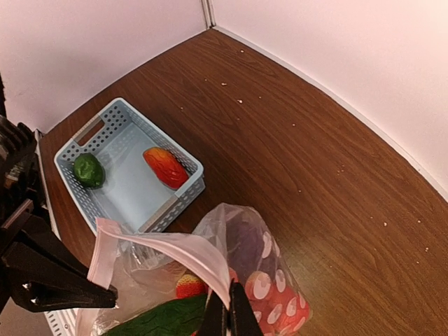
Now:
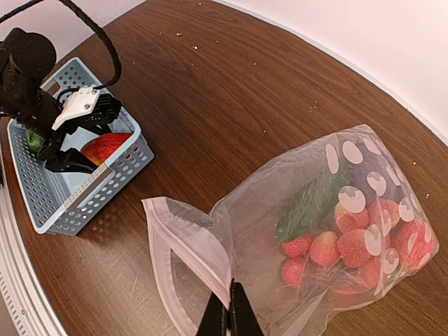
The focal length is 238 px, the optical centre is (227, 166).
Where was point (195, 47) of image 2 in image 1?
[240, 101]
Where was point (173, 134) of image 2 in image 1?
[222, 186]
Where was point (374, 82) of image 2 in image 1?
[393, 146]
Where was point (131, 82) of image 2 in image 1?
[180, 128]
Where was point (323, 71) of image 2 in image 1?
[351, 135]
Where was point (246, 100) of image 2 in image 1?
[285, 161]
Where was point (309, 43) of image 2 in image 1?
[341, 105]
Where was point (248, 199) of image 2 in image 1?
[284, 248]
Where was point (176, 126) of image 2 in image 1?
[224, 179]
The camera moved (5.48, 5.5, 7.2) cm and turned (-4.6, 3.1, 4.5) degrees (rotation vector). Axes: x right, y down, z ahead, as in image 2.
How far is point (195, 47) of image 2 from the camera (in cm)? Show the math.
Same point in image 1: (240, 101)
Lens distortion: too large to triangulate
Depth by eye ≈ 45.7 cm
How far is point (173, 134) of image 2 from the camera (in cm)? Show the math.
Same point in image 1: (222, 186)
Lens distortion: small
Without the rotation = (222, 186) rotated by (4.6, -3.1, -4.5) degrees = (210, 168)
Disparity in x = 210 - 173 = 37 px
Pixels from centre = 210 - 227 = -17 px
Depth = (focal length × move right - pixels from centre × move ahead) / disparity = (238 × 5.48 - (-17) × 7.2) / 37 = (1304.24 - (-122.4)) / 37 = 1426.64 / 37 = 38.6 cm
